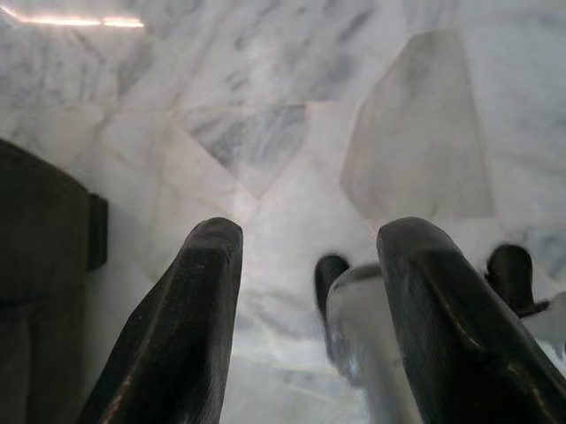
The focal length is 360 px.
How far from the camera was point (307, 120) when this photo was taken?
2.150 ft

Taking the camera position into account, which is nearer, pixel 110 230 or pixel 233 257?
pixel 233 257

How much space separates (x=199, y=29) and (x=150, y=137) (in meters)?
0.225

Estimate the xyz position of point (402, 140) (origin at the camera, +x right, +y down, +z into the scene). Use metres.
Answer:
(0.206, -0.125, 0.639)

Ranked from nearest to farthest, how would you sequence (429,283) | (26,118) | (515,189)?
1. (429,283)
2. (515,189)
3. (26,118)

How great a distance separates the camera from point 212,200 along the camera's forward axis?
0.665 meters

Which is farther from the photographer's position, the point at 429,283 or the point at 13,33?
the point at 13,33

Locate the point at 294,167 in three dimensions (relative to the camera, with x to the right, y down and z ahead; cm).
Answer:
(1.3, -7.8, 65.3)

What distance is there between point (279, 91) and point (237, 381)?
53.4 cm

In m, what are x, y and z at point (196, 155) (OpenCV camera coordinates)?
(-0.169, -0.104, 0.672)

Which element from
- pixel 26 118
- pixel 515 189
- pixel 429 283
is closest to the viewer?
pixel 429 283

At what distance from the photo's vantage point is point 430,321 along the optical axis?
0.068 meters

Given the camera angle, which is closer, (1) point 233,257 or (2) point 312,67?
(1) point 233,257

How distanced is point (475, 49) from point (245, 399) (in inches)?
29.53

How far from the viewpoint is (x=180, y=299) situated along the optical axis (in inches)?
2.45

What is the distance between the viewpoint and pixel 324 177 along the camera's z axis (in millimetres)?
647

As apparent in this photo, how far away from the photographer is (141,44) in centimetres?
69.2

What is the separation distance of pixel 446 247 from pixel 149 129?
69.5cm

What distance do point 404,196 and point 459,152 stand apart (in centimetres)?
12.3

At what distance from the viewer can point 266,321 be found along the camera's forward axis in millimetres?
644

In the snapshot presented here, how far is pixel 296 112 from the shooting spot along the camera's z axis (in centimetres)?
65.8

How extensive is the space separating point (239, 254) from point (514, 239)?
655 millimetres

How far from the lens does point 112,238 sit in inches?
26.96
